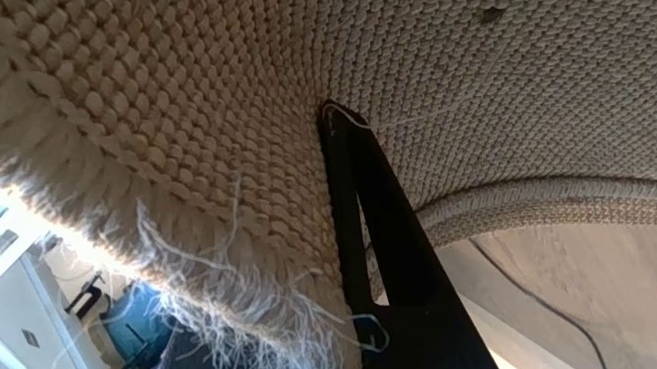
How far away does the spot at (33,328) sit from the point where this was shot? about 1139 mm
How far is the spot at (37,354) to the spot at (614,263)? about 972 mm
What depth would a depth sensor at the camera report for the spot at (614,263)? about 740 mm
